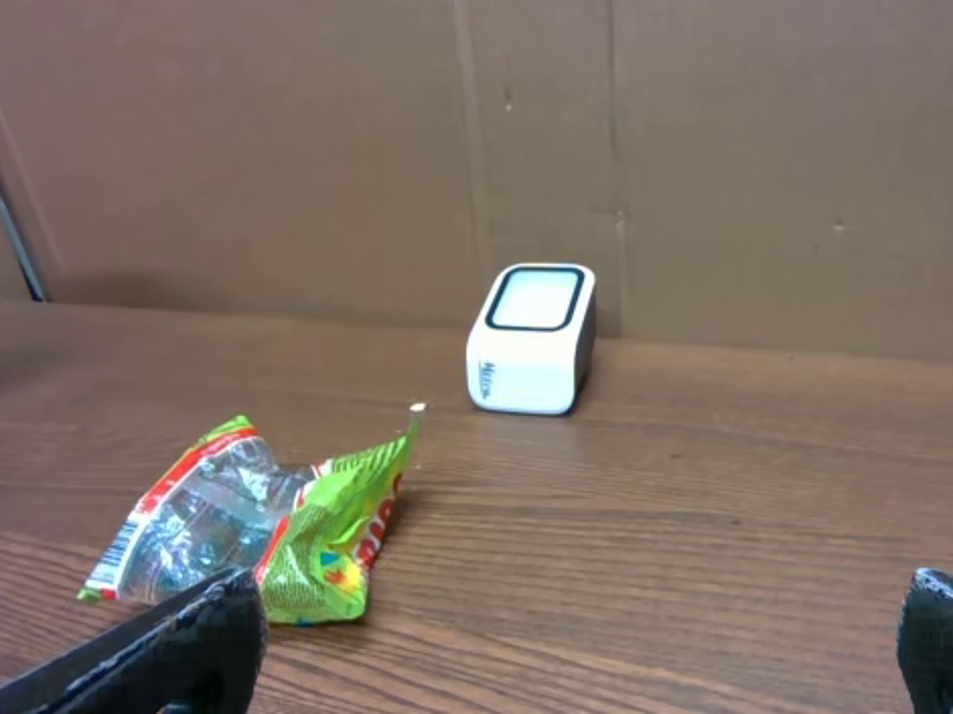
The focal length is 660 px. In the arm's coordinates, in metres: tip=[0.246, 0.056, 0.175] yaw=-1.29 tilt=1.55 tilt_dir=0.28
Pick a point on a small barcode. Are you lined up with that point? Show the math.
Small barcode: pixel (104, 577)
Where the gripper would land if lowered straight down: below the picture
Gap right in the picture: about -0.246 m
Gap up in the picture: about 0.176 m
Picture right, in the arm's axes = (cos(yaw), sin(yaw)) = (cos(-1.29), sin(-1.29)) = (0.277, -0.961)
Picture up, in the arm's axes = (-sin(yaw), cos(yaw)) = (0.961, 0.277)
Move = gap right * picture right + gap up * picture up = -0.246 * (0.277, -0.961) + 0.176 * (0.961, 0.277) = (0.101, 0.285) m
Goal = tip + move = (0.246, 0.056) + (0.101, 0.285) = (0.347, 0.341) m
Length of the move = sqrt(0.101^2 + 0.285^2) = 0.302 m
Lined up (within 0.02 m)? 0.302 >= 0.02, so no
